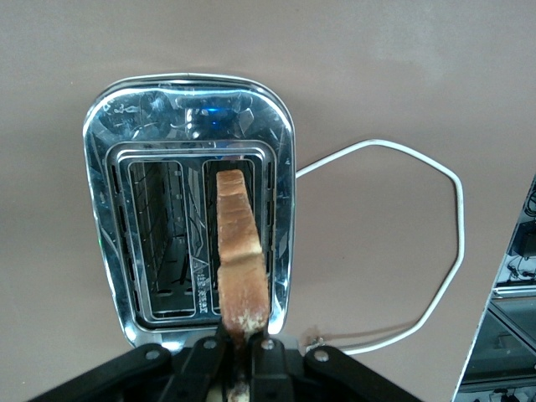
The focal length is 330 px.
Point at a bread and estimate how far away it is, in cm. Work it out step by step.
Pixel: (241, 251)
Endpoints: (219, 259), (263, 256)
Apparent size = sqrt((263 - 219)^2 + (259 - 256)^2) = 44 px
Physical size: about 1.9 cm
Depth = focal length * physical size / apparent size = 330 * 1.9 / 44 = 14.2 cm
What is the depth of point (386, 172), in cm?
45.3
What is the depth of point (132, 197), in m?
0.24
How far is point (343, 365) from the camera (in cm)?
10.4
